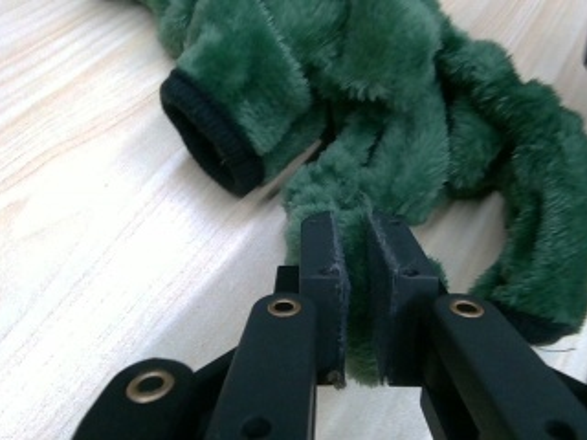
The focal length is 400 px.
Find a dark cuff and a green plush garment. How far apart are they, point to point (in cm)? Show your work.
Dark cuff: pixel (219, 147), depth ≈ 13.5 cm
Green plush garment: pixel (356, 74), depth ≈ 12.9 cm
Offset across the image ≈ 5.1 cm
Depth offset = 13.5 - 12.9 = 0.6 cm
Straight-line distance = √(offset across the image² + depth offset²) = √(5.1² + 0.6²) = 5.1 cm
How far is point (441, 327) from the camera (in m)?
0.068
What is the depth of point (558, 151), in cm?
12.9
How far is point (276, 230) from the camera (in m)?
0.159
